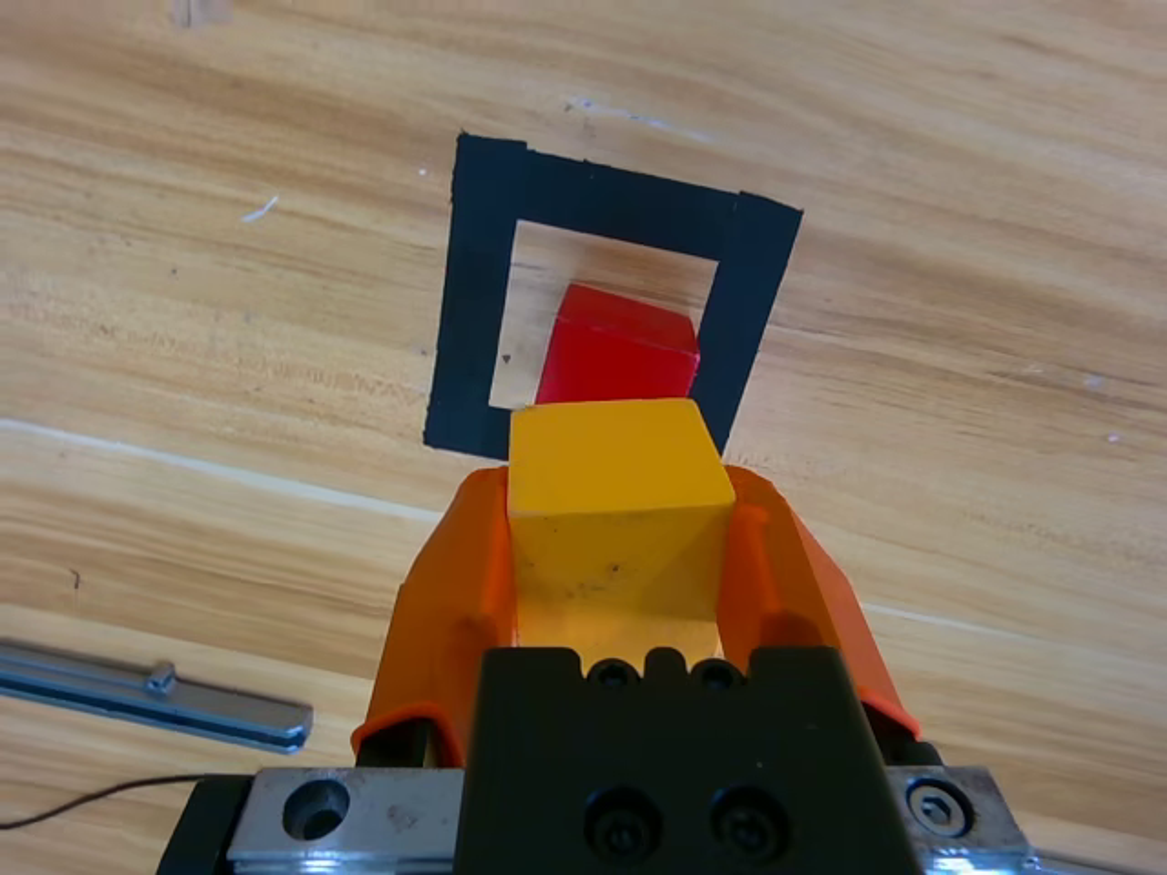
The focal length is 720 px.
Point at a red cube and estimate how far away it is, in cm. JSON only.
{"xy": [617, 347], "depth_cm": 18.7}
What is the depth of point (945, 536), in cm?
25.2
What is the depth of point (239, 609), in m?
0.29
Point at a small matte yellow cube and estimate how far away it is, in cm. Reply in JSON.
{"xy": [622, 493], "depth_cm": 12.9}
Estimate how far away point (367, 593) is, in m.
0.28
